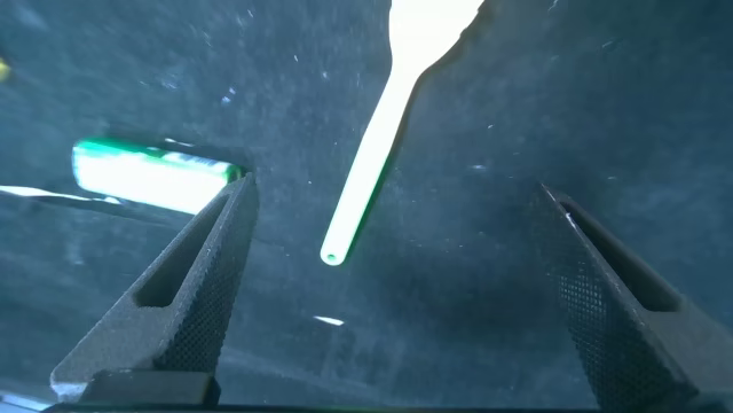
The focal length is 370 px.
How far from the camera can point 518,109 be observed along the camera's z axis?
0.563 feet

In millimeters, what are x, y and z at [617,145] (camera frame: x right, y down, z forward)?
(119, -31, 173)

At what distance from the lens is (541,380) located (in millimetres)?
244

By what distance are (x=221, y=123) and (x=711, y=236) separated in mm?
257

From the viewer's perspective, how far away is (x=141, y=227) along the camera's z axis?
0.750ft

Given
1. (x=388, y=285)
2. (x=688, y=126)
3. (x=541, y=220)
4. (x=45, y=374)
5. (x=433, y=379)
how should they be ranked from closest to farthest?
(x=541, y=220), (x=688, y=126), (x=388, y=285), (x=433, y=379), (x=45, y=374)

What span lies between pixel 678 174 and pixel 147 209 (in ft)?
0.934

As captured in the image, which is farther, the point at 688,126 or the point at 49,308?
the point at 49,308

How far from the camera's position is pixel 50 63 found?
0.625 feet

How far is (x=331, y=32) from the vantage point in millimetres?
167

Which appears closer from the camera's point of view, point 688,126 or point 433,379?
point 688,126

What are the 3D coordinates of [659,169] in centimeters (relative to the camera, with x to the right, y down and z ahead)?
(14.0, -2.0, 17.5)

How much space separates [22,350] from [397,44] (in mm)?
368

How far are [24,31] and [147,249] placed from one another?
129mm

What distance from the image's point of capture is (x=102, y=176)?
0.196 m

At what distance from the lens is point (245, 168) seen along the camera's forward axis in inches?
8.01

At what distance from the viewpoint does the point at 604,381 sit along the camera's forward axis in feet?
0.282

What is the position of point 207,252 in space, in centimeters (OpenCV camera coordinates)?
(-3.8, 1.0, 9.0)

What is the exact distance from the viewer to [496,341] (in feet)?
0.772

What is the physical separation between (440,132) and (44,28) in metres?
0.203

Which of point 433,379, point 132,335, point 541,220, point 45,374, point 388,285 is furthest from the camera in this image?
point 45,374

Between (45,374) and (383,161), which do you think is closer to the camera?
(383,161)

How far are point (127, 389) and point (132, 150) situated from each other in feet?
0.548
